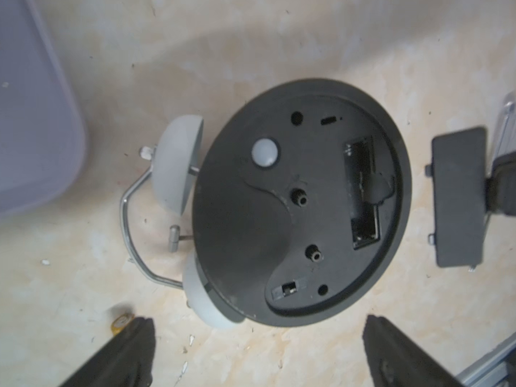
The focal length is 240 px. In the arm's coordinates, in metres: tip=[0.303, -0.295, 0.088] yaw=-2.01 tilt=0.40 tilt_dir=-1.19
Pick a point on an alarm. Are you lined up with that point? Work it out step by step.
Alarm: pixel (298, 198)
Where the gripper would land: (242, 300)
Offset right in the image ≈ 0.027 m
Offset up in the image ≈ 0.041 m
Image right, in the arm's axes = (cos(yaw), sin(yaw)) = (cos(-2.01), sin(-2.01)) = (-0.425, -0.905)
Image up, in the arm's axes = (-sin(yaw), cos(yaw)) = (0.905, -0.425)
Move = offset right * image right + offset up * image up = 0.027 * (-0.425, -0.905) + 0.041 * (0.905, -0.425) = (0.026, -0.042) m
Target = tip + move = (0.303, -0.295) + (0.026, -0.042) = (0.329, -0.337) m
Distance to move = sqrt(0.026^2 + (-0.042)^2) = 0.049 m
Lined up (within 0.02 m)? 0.049 >= 0.02, so no
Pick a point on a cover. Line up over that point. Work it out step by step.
Cover: pixel (457, 198)
Where the gripper would land: (242, 300)
Offset right in the image ≈ 0.065 m
Offset up in the image ≈ 0.047 m
Image right, in the arm's axes = (cos(yaw), sin(yaw)) = (cos(-2.01), sin(-2.01)) = (-0.425, -0.905)
Image up, in the arm's axes = (-sin(yaw), cos(yaw)) = (0.905, -0.425)
Move = offset right * image right + offset up * image up = 0.065 * (-0.425, -0.905) + 0.047 * (0.905, -0.425) = (0.015, -0.079) m
Target = tip + move = (0.303, -0.295) + (0.015, -0.079) = (0.318, -0.374) m
Distance to move = sqrt(0.015^2 + (-0.079)^2) = 0.080 m
Lined up to begin with (within 0.02 m)? 0.080 >= 0.02, so no
